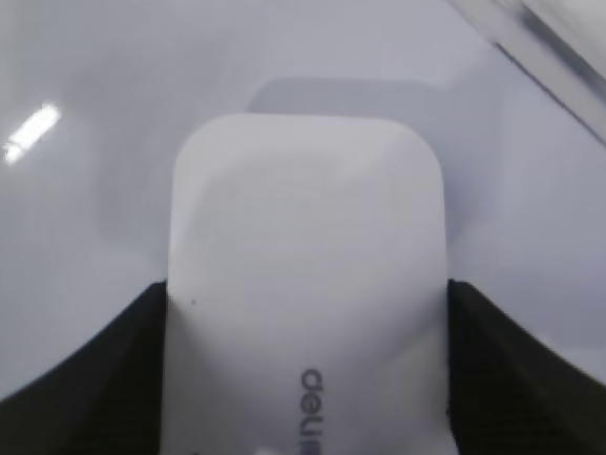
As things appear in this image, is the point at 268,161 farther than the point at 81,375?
Yes

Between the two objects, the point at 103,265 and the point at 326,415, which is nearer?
the point at 326,415

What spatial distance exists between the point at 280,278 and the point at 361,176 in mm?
29

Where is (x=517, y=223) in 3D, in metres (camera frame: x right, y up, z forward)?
(0.055, 0.001, 0.132)

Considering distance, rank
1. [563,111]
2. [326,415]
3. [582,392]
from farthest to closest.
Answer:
[563,111], [326,415], [582,392]

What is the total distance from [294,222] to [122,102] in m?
0.058

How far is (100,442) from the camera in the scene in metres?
0.074

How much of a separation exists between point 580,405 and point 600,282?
0.231 feet

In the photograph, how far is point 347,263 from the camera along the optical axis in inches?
4.36

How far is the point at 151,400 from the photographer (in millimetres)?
97

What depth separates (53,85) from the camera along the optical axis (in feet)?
0.433

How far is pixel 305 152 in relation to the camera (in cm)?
11.3

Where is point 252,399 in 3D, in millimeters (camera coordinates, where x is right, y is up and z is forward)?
(-10, -36, 109)

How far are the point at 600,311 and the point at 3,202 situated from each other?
15.4 centimetres

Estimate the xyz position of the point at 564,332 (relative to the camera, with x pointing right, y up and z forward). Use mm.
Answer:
(67, -27, 132)

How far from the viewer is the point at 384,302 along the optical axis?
0.111m

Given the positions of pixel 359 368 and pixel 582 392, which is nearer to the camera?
pixel 582 392

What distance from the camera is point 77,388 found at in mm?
77

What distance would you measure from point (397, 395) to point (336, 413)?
0.044 feet

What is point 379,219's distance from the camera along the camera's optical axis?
113 millimetres

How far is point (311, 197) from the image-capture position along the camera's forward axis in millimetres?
112

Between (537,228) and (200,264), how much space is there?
0.085 m

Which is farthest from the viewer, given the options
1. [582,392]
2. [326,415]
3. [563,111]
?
[563,111]
